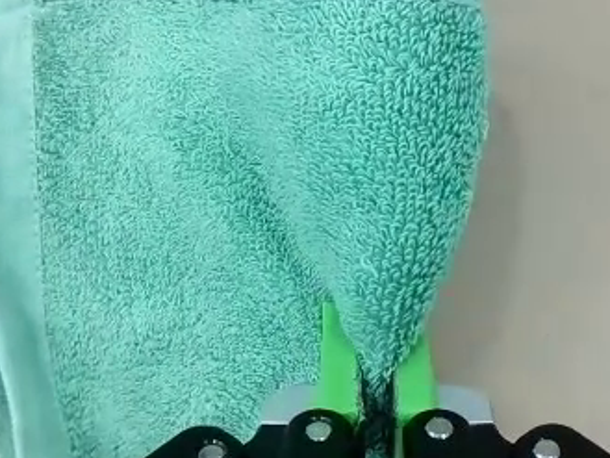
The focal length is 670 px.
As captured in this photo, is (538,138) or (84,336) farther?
(538,138)

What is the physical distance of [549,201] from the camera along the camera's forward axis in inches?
7.60

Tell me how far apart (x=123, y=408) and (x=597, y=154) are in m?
0.152

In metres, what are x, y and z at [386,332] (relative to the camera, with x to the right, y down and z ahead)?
(0.016, 0.021, 0.132)

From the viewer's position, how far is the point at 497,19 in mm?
181

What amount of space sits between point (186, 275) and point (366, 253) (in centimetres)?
4.6

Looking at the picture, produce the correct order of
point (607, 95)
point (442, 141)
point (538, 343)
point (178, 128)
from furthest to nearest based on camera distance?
point (538, 343)
point (607, 95)
point (178, 128)
point (442, 141)

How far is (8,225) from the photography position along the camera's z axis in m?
0.158

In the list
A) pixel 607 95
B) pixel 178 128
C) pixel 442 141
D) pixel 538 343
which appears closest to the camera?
pixel 442 141

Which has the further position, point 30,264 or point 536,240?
point 536,240

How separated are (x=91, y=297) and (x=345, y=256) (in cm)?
6.7

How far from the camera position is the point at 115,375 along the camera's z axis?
0.162 metres

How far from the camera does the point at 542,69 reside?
183 millimetres

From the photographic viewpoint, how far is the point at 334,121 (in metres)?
0.125

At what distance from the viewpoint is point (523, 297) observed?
20.2 cm

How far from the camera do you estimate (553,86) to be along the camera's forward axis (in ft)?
0.604

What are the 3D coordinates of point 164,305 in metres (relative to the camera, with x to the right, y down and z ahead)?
(-0.033, 0.018, 0.156)

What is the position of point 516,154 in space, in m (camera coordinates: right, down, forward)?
(0.062, -0.021, 0.190)

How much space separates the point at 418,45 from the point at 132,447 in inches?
4.80

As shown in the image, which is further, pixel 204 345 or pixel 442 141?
pixel 204 345

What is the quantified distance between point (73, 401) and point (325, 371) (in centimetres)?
7.9

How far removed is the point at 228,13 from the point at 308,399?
7.8 centimetres

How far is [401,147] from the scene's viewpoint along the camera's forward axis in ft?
0.402
